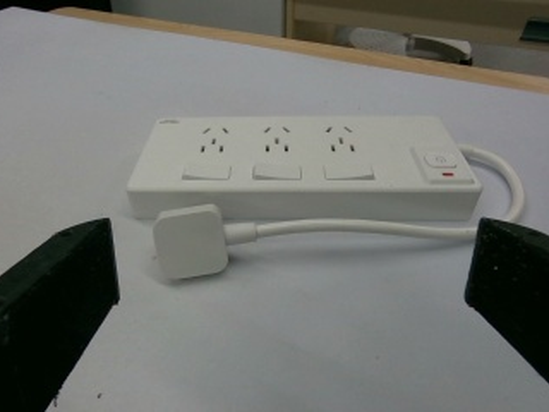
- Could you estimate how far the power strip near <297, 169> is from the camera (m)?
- 0.231 m.
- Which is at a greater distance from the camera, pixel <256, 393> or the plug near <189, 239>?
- The plug near <189, 239>.
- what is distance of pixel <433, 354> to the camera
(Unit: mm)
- 172 mm.
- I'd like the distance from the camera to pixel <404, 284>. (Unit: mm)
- 200 mm.
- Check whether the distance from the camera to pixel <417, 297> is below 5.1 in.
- No.
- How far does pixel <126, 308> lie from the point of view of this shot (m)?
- 0.188 m.
